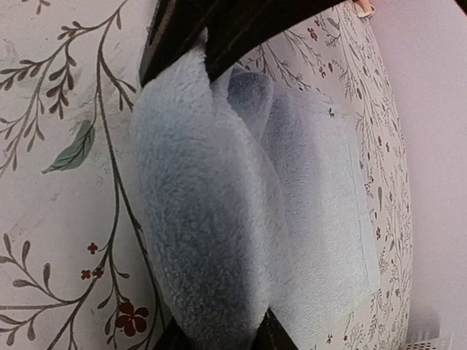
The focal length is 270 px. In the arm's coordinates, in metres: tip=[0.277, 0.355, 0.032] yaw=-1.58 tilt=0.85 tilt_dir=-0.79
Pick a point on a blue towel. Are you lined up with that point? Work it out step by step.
Blue towel: pixel (203, 217)
Spot straight below the gripper: (189, 304)
Gap right in the picture ≈ -0.021 m, after correcting for the viewing angle (in raw pixels, the point is right of the landing spot)
Gap up in the picture ≈ 0.041 m
Picture right, in the arm's axes = (cos(yaw), sin(yaw)) = (cos(-1.58), sin(-1.58)) = (-0.009, -1.000)
Picture up, in the arm's axes = (-sin(yaw), cos(yaw)) = (1.000, -0.009)
Move = gap right × picture right + gap up × picture up = -0.021 × (-0.009, -1.000) + 0.041 × (1.000, -0.009) = (0.041, 0.021) m
Goal = tip + move = (0.277, 0.355) + (0.041, 0.021) = (0.318, 0.376) m
Distance to move = √(0.041² + 0.021²) = 0.046 m
Lined up (within 0.02 m)? 0.046 ≥ 0.02, so no
